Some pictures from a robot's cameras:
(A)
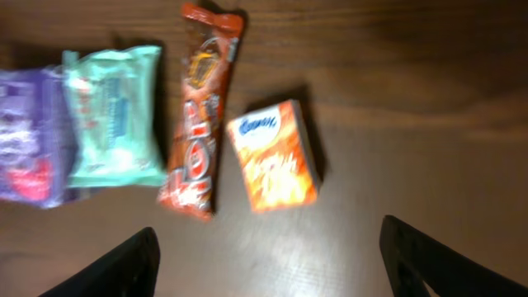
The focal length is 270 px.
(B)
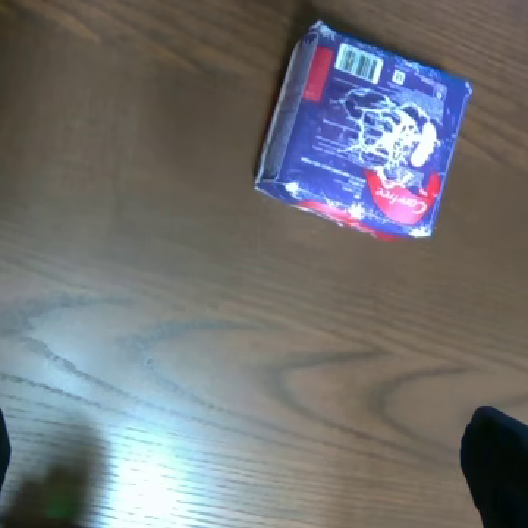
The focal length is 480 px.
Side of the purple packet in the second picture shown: right.
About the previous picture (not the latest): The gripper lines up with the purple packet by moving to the left.
